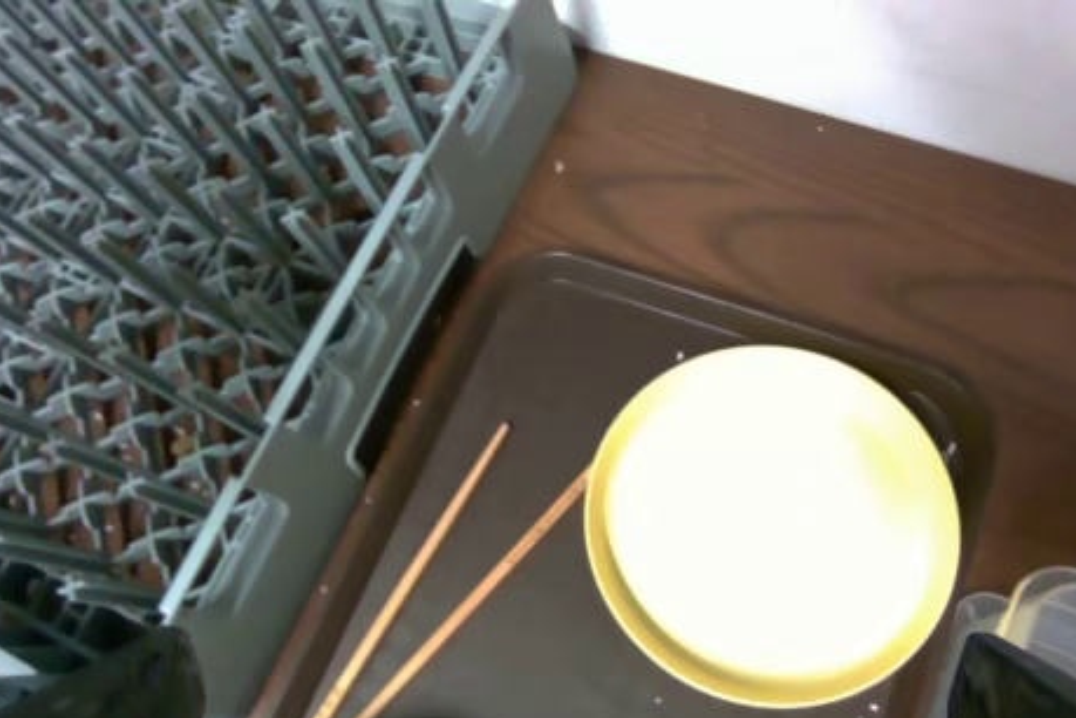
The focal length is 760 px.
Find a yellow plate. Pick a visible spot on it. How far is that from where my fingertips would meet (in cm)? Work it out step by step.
Where the fingertips would meet: pixel (563, 698), depth ~ 9.5 cm
Yellow plate: pixel (772, 505), depth ~ 40.4 cm
Ahead = object depth - fingertip depth = 40.4 - 9.5 = 30.9 cm
Right of the fingertips ~ 11.0 cm
Down from the fingertips ~ 1.1 cm
Distance = sqrt(ahead**2 + right**2 + down**2) = sqrt(30.9**2 + 11.0**2 + 1.1**2) = 32.8 cm
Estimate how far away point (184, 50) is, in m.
0.563
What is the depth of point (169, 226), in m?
0.505
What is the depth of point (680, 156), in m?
0.493
